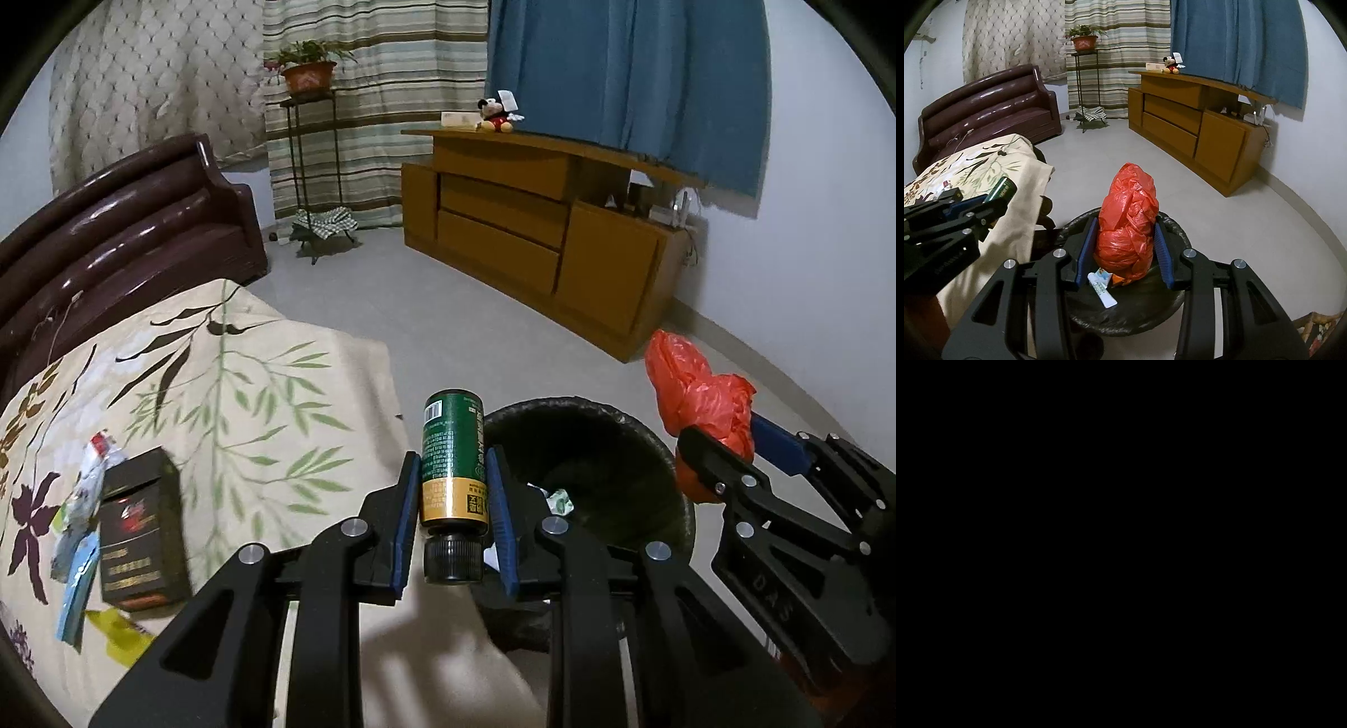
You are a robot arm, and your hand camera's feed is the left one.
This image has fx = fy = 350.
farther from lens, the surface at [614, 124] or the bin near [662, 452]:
the surface at [614, 124]
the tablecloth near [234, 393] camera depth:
0.20 meters
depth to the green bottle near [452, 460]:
0.11 meters
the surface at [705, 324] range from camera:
1.26 meters
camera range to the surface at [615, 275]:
1.00 meters
